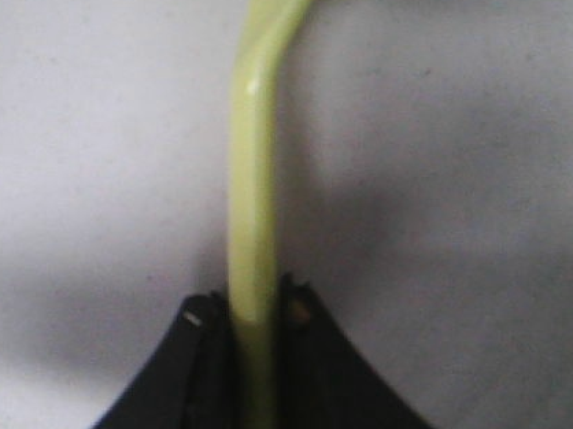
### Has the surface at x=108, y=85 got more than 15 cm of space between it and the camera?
no

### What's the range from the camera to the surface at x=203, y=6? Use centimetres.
~11.1 cm

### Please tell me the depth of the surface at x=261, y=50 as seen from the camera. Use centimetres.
~10.5 cm

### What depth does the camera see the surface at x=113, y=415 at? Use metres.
~0.079 m

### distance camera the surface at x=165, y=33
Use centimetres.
~11.2 cm

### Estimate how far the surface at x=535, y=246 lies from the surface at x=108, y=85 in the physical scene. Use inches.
~3.1 in

